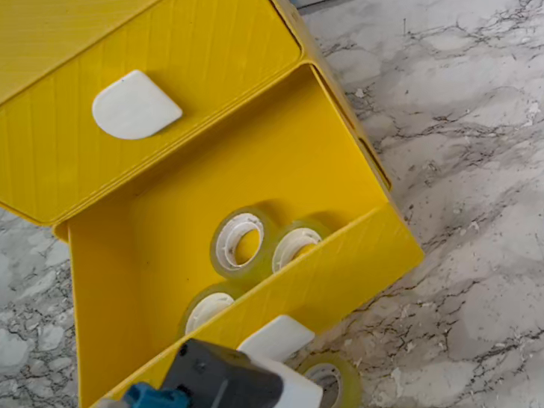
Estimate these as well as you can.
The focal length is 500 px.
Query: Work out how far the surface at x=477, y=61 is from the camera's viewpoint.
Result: 17.1 inches
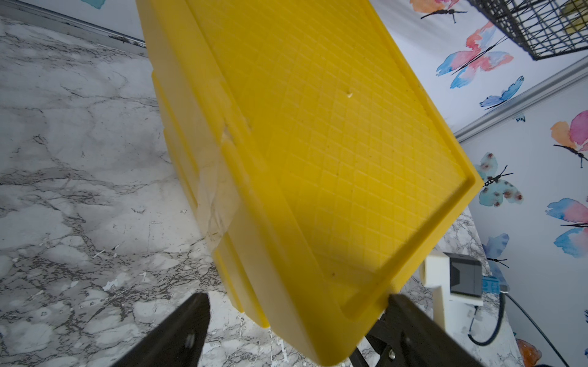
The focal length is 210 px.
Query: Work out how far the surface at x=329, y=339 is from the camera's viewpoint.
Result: 2.9 inches
